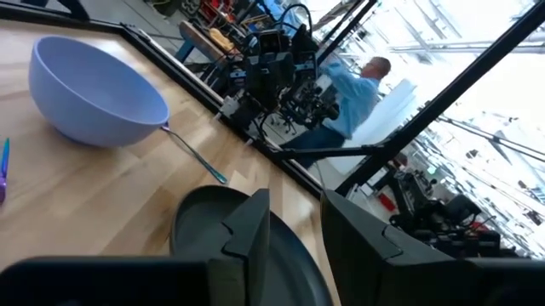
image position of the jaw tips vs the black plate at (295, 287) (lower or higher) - higher
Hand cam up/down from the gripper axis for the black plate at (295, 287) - down
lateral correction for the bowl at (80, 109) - left
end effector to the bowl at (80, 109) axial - 6.5 inches
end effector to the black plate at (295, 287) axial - 8.5 inches
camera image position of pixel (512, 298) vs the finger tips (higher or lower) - lower
